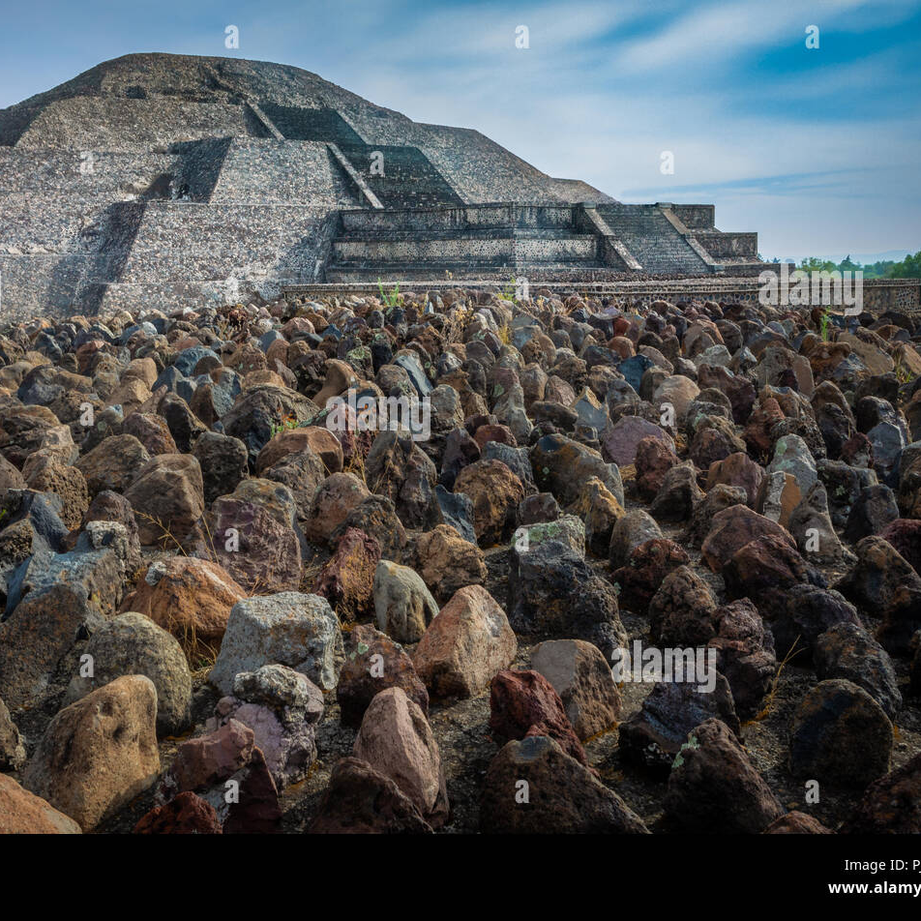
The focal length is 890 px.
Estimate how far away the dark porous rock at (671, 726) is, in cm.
198.3
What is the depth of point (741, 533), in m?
2.939
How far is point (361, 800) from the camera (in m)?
1.640
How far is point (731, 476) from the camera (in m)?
3.623
